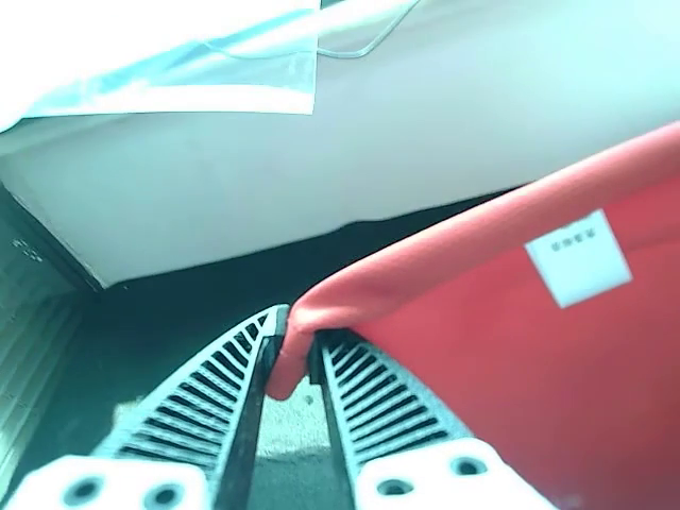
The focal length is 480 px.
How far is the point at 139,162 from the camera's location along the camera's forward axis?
2.102 feet

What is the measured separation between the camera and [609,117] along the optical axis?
0.599 metres

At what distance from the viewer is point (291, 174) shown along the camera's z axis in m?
0.663

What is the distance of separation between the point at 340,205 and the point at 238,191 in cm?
14.7

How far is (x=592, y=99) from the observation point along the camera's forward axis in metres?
0.587

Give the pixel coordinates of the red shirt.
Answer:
[511,371]

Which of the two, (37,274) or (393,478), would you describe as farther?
(37,274)

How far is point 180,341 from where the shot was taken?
0.679m

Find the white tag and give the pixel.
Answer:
(579,259)

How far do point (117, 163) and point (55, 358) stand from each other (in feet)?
1.000

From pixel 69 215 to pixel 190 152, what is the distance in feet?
0.711

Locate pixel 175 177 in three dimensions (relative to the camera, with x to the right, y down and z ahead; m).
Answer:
(-0.224, -0.101, 0.659)

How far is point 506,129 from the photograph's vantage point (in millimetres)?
618

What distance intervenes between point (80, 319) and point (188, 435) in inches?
31.08

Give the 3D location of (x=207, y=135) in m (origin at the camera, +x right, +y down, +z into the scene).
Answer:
(-0.169, -0.149, 0.618)

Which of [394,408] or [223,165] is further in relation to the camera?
[223,165]

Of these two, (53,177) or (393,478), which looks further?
(53,177)

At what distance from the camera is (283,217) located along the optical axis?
711mm

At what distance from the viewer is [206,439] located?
88 mm
